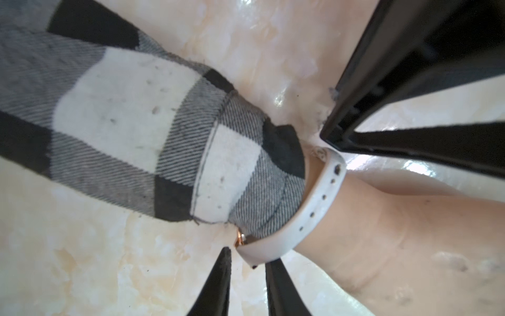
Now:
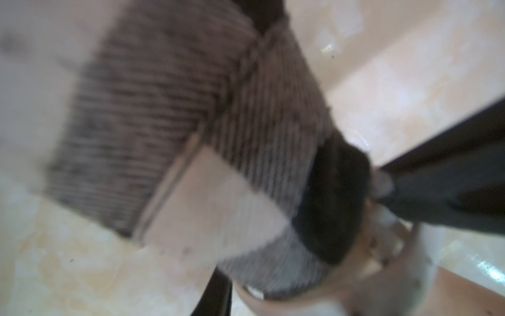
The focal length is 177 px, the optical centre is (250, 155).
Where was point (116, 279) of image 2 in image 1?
[176, 281]
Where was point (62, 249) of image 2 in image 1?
[141, 263]
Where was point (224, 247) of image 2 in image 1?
moved
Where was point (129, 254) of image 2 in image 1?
[181, 263]
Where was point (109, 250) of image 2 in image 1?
[169, 261]
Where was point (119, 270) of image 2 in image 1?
[177, 275]
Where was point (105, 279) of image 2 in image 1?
[169, 282]
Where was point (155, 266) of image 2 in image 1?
[200, 270]
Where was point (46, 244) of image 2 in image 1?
[132, 261]
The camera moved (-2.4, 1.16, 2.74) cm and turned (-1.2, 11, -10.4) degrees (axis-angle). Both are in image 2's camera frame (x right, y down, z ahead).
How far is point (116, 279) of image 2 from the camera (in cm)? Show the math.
Match in image 1: (176, 281)
Lens distortion: small, but non-square pixels can throw off triangulation
Estimated depth ≈ 9.5 cm
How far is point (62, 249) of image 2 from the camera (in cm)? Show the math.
Match in image 1: (141, 263)
Lens distortion: small, but non-square pixels can throw off triangulation
Estimated depth ≈ 8.9 cm
